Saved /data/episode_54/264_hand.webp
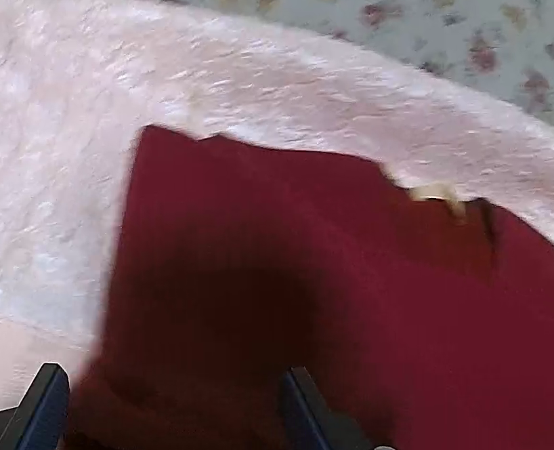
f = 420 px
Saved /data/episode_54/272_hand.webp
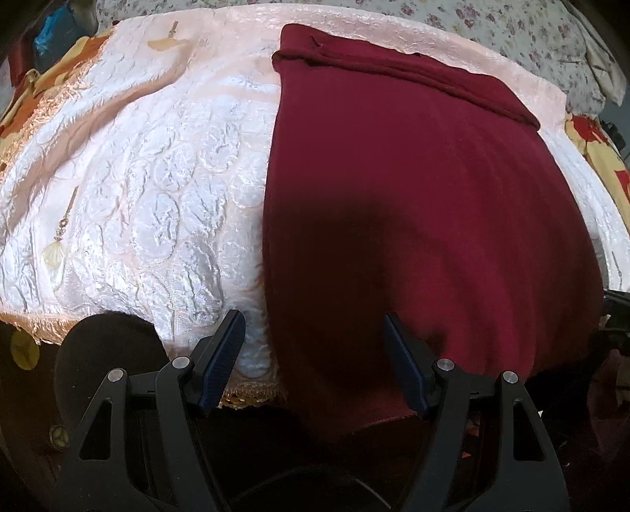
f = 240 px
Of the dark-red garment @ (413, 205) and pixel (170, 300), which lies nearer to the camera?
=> pixel (170, 300)
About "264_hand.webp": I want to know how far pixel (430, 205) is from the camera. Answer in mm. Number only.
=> 277
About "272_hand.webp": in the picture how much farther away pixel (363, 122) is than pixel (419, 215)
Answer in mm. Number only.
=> 24
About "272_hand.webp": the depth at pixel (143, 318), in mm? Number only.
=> 115
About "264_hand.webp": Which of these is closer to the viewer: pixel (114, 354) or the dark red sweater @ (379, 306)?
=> pixel (114, 354)
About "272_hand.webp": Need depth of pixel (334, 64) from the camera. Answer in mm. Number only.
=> 196
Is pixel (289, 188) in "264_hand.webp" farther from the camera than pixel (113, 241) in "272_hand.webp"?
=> yes
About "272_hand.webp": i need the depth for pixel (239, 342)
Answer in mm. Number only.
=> 100
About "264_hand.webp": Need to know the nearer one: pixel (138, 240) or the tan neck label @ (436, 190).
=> pixel (138, 240)
